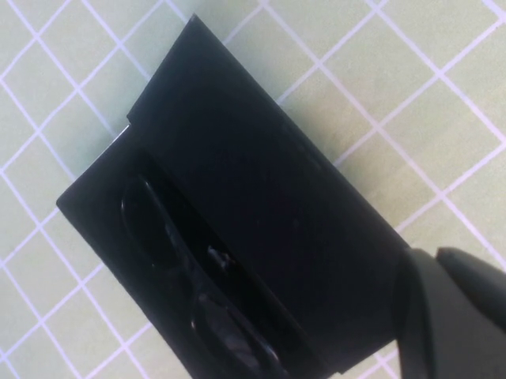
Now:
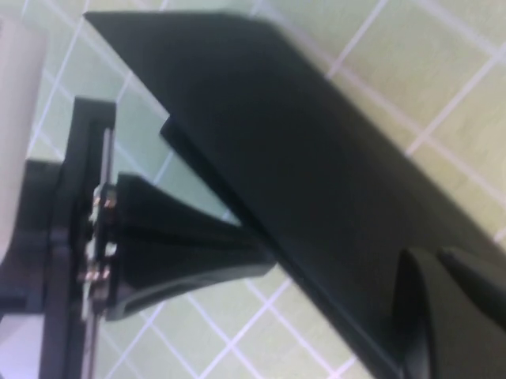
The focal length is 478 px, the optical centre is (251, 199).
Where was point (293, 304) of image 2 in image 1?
[149, 345]
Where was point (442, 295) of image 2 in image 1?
on the gripper
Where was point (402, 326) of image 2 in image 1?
on the gripper
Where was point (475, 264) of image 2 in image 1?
on the gripper
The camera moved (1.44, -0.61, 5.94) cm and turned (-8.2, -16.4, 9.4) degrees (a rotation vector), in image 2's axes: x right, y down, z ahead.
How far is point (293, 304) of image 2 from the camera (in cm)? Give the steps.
In image 1: (149, 345)
Lens distortion: small
With the camera's turn undone = (149, 345) rotated by (8.2, 16.4, -9.4) degrees = (307, 274)
Parallax in y = 274 - 304 = -30 px
Pixels from centre = 274 - 199 = 75 px
Depth = (focal length * move down - pixels from centre * move ahead) / parallax = (478 * (-0.61) - 75 * 5.94) / (-30) = (-291.58 - 445.5) / (-30) = -737.08 / (-30) = 24.6 cm
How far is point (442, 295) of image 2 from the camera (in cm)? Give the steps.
In image 1: it moves with the camera, so can't triangulate
Depth ~ 9.1 cm
